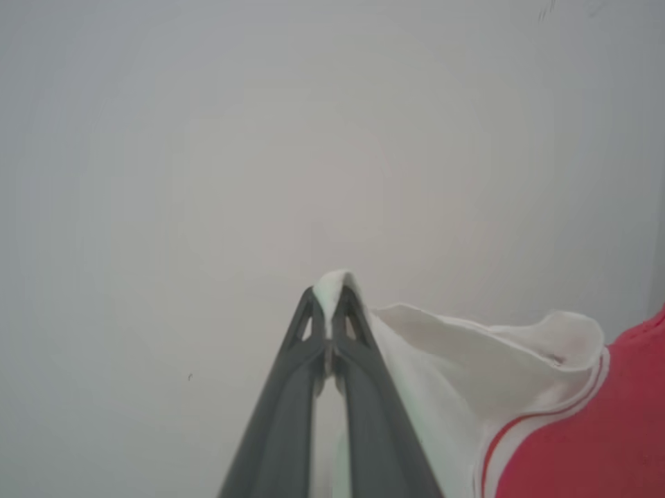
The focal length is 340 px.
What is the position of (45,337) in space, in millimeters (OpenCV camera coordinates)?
(-326, 102, 377)

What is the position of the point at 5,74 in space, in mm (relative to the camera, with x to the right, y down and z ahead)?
(-365, -195, 352)

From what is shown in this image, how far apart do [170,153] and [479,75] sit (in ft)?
1.11

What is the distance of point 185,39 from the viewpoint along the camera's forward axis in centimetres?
34.7

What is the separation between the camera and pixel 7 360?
380mm

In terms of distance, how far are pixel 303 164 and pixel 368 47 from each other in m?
0.14

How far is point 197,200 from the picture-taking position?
0.36 meters

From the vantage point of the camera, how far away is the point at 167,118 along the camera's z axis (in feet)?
1.17

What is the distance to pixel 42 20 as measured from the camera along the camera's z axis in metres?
0.35

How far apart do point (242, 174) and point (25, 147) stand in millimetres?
243

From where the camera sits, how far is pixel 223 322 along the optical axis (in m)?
0.38

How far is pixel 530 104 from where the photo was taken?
1.172 feet

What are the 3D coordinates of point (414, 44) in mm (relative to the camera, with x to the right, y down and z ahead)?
(86, -214, 344)

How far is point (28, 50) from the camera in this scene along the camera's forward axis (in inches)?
13.72

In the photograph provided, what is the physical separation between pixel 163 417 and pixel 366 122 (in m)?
0.40

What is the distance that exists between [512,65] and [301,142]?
23.7cm

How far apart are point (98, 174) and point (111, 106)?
75 millimetres

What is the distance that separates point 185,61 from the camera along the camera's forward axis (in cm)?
35.0
